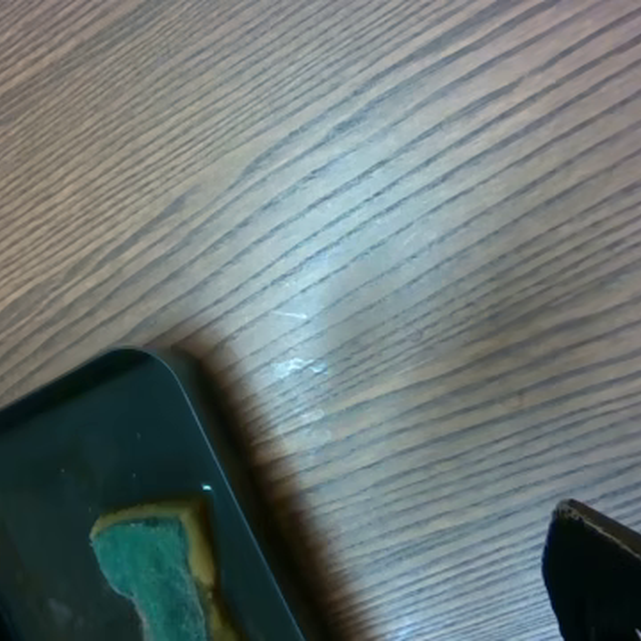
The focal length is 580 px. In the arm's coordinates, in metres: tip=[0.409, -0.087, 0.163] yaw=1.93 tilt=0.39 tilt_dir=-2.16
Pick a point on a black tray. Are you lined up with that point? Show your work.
Black tray: at (111, 442)
Where the gripper would land: (357, 354)
Error right in the image ≈ -0.121 m
Error up in the image ≈ -0.050 m
Image right, in the arm's axes = (cos(yaw), sin(yaw)) = (cos(1.93), sin(1.93)) = (-0.352, 0.936)
Image up, in the arm's axes = (-sin(yaw), cos(yaw)) = (-0.936, -0.352)
Move = error right * image right + error up * image up = -0.121 * (-0.352, 0.936) + (-0.050) * (-0.936, -0.352) = (0.089, -0.096) m
Target = tip + move = (0.409, -0.087) + (0.089, -0.096) = (0.498, -0.183) m
Distance to move = sqrt(0.089^2 + (-0.096)^2) = 0.131 m
Lined up (within 0.02 m)? 0.131 >= 0.02, so no
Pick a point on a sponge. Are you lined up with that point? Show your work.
Sponge: at (150, 536)
Where the gripper would land: (357, 354)
Error right in the image ≈ -0.091 m
Error up in the image ≈ -0.085 m
Image right, in the arm's axes = (cos(yaw), sin(yaw)) = (cos(1.93), sin(1.93)) = (-0.352, 0.936)
Image up, in the arm's axes = (-sin(yaw), cos(yaw)) = (-0.936, -0.352)
Move = error right * image right + error up * image up = -0.091 * (-0.352, 0.936) + (-0.085) * (-0.936, -0.352) = (0.112, -0.055) m
Target = tip + move = (0.409, -0.087) + (0.112, -0.055) = (0.521, -0.142) m
Distance to move = sqrt(0.112^2 + (-0.055)^2) = 0.125 m
Lined up (within 0.02 m)? 0.125 >= 0.02, so no
